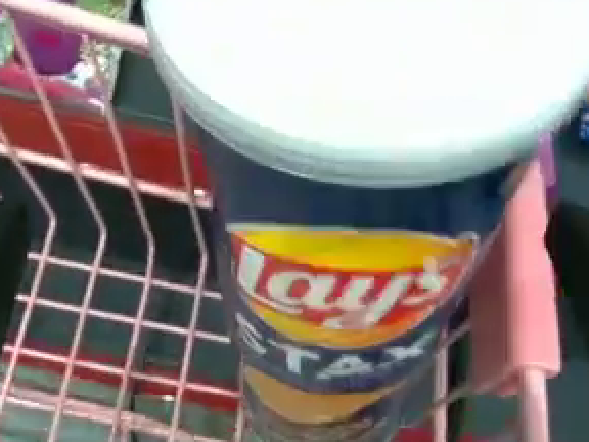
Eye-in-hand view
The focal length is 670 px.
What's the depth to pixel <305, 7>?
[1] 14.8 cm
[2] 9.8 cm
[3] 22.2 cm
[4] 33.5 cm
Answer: 2
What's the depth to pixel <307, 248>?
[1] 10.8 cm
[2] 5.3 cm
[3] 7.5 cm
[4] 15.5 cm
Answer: 1
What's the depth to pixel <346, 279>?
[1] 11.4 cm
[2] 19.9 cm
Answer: 1
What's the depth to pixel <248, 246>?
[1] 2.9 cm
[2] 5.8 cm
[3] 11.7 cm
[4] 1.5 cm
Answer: 3
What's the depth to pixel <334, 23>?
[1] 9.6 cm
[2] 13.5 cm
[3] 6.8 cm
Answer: 1
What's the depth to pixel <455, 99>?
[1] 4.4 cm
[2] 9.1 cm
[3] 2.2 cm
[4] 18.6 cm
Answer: 2
